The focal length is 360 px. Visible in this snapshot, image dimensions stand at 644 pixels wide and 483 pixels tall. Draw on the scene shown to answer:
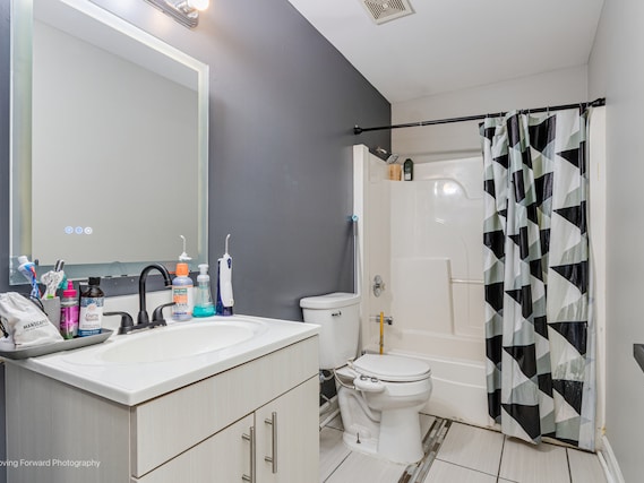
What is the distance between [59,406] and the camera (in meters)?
0.83

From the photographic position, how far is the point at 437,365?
235 cm

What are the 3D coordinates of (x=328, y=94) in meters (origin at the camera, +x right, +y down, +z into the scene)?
(0.05, -0.96, 2.32)

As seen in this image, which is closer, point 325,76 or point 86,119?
point 86,119

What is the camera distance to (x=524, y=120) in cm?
207

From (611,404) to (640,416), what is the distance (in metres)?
0.55

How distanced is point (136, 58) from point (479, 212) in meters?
2.47

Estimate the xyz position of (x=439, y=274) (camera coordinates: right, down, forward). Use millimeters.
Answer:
(966, 268, 2878)

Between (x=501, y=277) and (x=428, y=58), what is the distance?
1.60 meters

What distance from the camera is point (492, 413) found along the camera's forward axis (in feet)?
6.84

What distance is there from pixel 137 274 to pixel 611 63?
2.32 m

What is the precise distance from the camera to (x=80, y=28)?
113 cm

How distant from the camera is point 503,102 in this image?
2818mm

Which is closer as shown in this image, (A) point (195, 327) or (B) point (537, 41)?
(A) point (195, 327)

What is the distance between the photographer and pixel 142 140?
129 centimetres

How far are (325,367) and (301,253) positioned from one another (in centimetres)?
65

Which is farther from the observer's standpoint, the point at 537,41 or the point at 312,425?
the point at 537,41

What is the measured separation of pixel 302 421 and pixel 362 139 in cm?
212

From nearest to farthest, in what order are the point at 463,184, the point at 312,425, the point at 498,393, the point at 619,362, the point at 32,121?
the point at 32,121
the point at 312,425
the point at 619,362
the point at 498,393
the point at 463,184

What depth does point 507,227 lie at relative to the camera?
6.74ft

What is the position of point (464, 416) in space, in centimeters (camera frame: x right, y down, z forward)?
(91, 111, 223)

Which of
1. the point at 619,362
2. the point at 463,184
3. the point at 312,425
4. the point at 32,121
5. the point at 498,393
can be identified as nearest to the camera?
the point at 32,121

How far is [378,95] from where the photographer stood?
3.04 m
